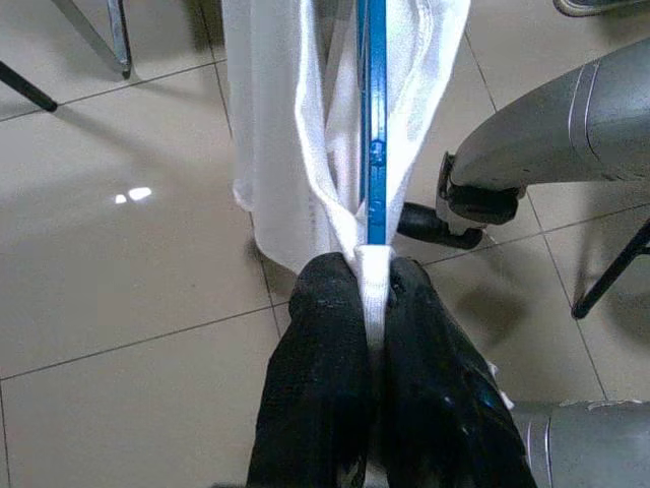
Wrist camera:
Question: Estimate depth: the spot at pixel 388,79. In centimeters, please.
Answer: About 10.0 cm.

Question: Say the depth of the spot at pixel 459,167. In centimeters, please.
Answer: Its depth is about 50.8 cm.

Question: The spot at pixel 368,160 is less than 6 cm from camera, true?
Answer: No

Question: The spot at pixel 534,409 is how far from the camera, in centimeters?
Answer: I'd estimate 31.1 cm.

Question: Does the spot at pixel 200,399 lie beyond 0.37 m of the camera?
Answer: Yes

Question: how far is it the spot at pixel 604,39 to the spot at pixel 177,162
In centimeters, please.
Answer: approx 101.0 cm

